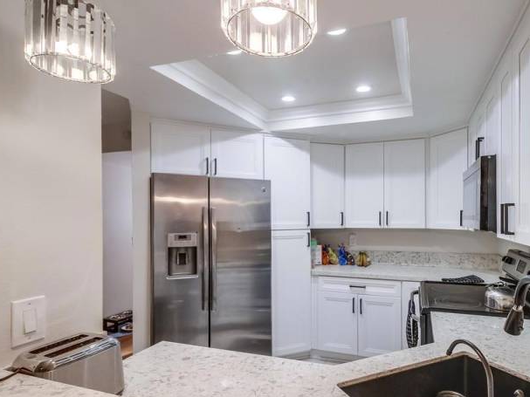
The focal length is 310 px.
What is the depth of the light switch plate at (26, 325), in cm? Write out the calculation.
Edges: (28, 297), (28, 343)
Physical span ≈ 12.6 cm
Span in the image = 343 − 297 = 46 px
Depth = focal length × physical span ÷ span in the image = 310 × 12.6 ÷ 46 = 84.9 cm
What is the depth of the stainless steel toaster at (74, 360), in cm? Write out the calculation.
Edges: (13, 361), (124, 386)
Physical span ≈ 29.5 cm
Span in the image = √((124 − 13)² + (386 − 361)²) = 114 px
Depth = focal length × physical span ÷ span in the image = 310 × 29.5 ÷ 114 = 80.2 cm
